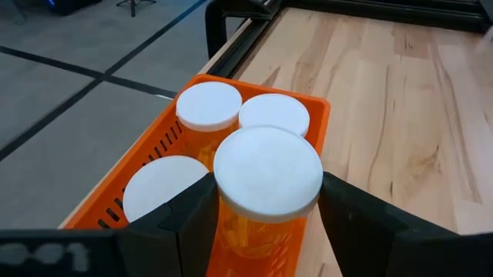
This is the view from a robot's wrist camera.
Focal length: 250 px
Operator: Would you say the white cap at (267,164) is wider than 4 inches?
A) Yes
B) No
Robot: B
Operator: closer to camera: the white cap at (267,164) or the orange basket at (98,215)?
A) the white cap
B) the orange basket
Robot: A
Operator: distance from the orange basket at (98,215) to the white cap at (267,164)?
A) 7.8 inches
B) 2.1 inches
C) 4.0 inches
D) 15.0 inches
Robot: C
